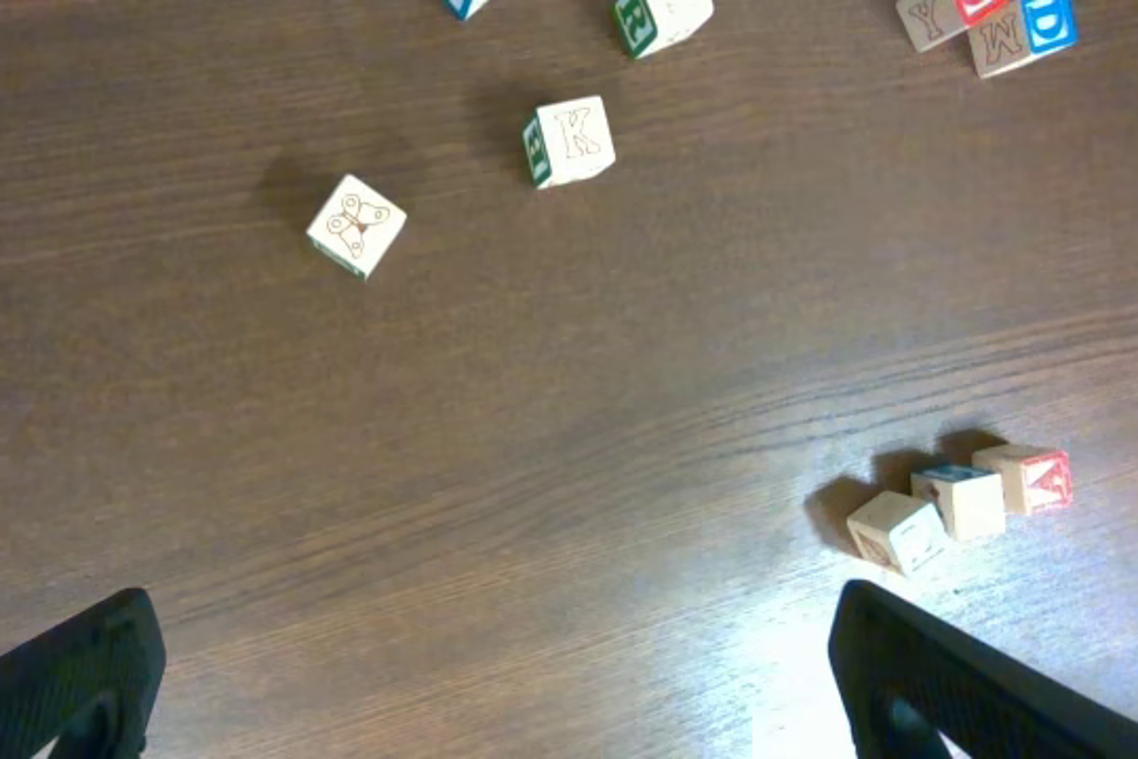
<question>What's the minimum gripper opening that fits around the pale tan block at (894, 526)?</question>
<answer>~4.2 centimeters</answer>
